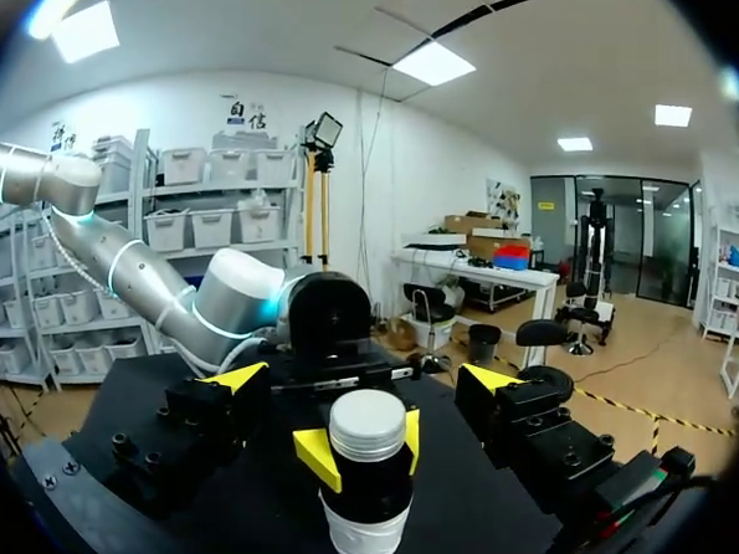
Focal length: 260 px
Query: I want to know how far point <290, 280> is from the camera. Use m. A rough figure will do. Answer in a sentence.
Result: Looking through the camera, point <290, 280> is about 0.35 m away.
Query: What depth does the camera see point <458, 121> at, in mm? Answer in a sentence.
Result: Point <458, 121> has a depth from the camera of 3097 mm.
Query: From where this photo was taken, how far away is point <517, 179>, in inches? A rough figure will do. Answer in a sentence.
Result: The depth of point <517, 179> is 173 in.
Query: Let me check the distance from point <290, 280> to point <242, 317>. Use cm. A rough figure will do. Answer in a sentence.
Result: Point <242, 317> lies at a distance from point <290, 280> of about 8 cm.
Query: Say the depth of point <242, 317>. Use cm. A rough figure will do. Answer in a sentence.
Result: The estimated depth of point <242, 317> from the camera is 31 cm.
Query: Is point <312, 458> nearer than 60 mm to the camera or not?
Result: No
